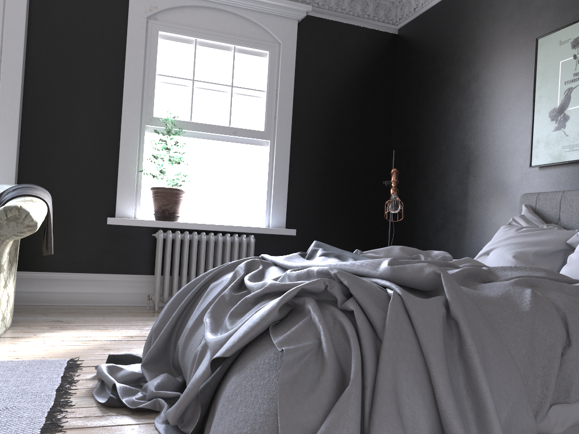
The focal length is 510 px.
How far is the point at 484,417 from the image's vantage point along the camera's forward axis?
5.02 ft

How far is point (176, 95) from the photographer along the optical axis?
17.9 feet

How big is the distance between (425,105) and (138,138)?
3.18 meters

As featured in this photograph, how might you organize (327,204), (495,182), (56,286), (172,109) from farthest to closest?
(327,204) → (172,109) → (56,286) → (495,182)

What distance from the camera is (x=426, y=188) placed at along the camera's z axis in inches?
222

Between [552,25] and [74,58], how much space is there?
14.6 ft

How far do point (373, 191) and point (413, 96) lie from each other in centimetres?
122

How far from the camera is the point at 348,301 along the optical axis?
1701mm

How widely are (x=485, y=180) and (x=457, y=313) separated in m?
3.44

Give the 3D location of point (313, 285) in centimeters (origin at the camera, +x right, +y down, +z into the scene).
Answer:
(8, 24, 177)

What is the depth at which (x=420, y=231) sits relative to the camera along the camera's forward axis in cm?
569

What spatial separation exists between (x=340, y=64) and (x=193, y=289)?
13.8 ft

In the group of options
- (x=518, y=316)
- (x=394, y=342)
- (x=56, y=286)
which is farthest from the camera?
(x=56, y=286)

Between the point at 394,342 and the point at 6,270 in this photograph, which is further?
the point at 6,270

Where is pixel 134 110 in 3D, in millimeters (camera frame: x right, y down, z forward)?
(-1600, -1094, 5259)

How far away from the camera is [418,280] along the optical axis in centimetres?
180

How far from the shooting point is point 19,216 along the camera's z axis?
3.51 metres

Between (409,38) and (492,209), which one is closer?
(492,209)

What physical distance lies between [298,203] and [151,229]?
1710 mm

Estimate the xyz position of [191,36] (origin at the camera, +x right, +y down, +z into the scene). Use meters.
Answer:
(-1.05, -1.94, 5.50)

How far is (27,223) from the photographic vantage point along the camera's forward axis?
11.5 feet

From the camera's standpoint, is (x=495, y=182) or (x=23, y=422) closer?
(x=23, y=422)

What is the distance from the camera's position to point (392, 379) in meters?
1.47
